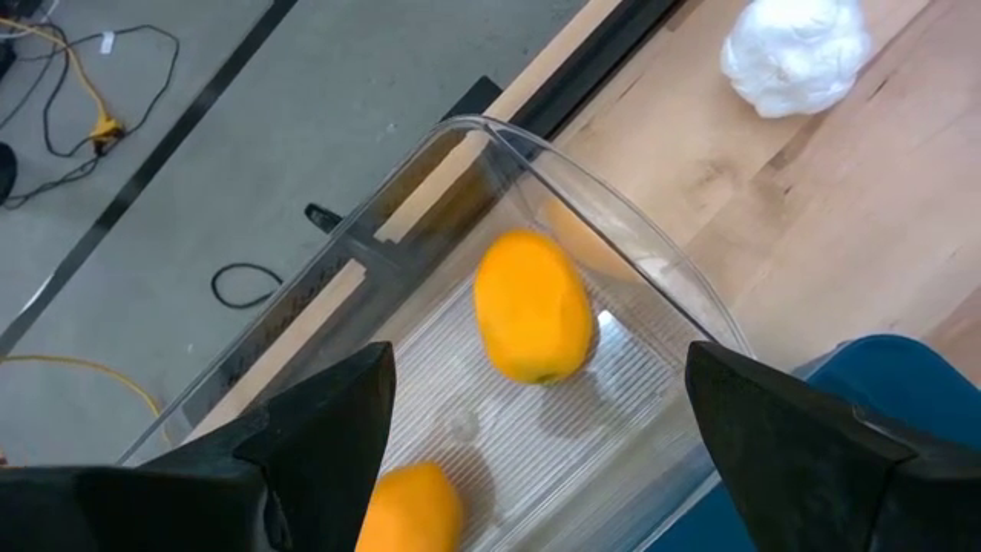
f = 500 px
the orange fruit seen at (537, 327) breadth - 5.1 centimeters
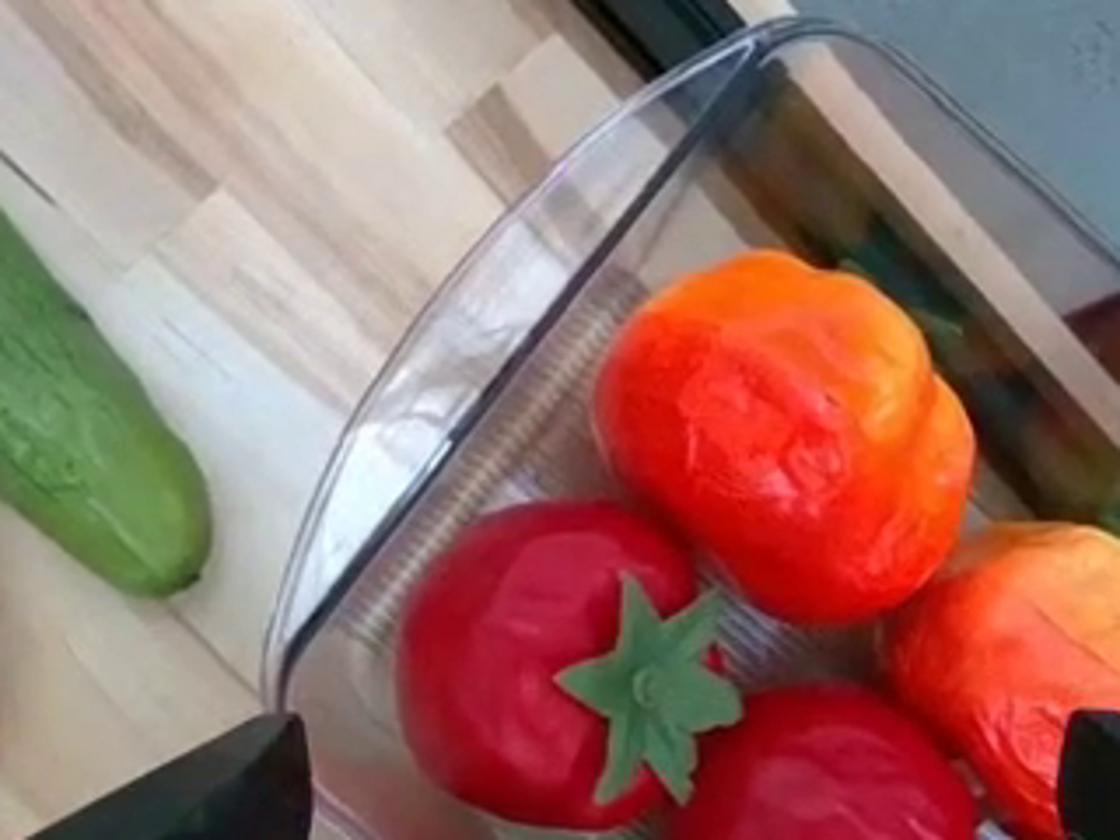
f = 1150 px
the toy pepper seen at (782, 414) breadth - 7.8 centimeters
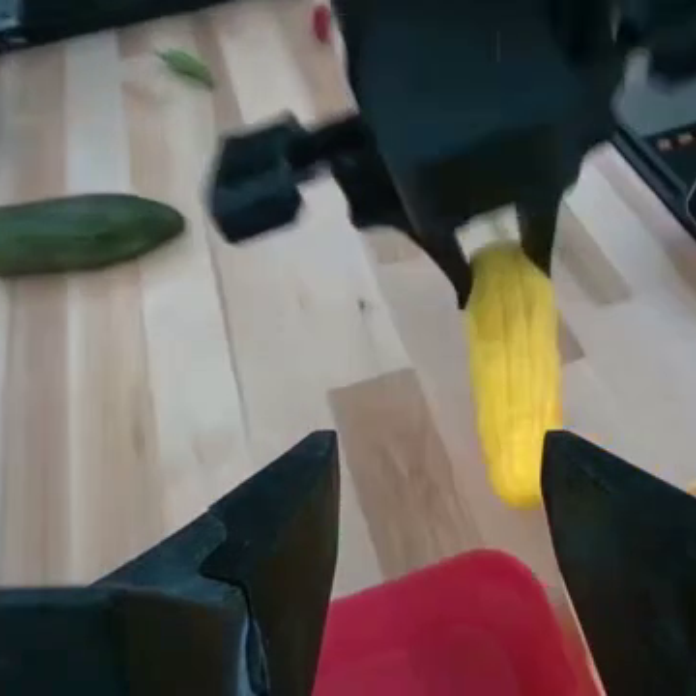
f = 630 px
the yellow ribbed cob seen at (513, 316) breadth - 3.3 centimeters
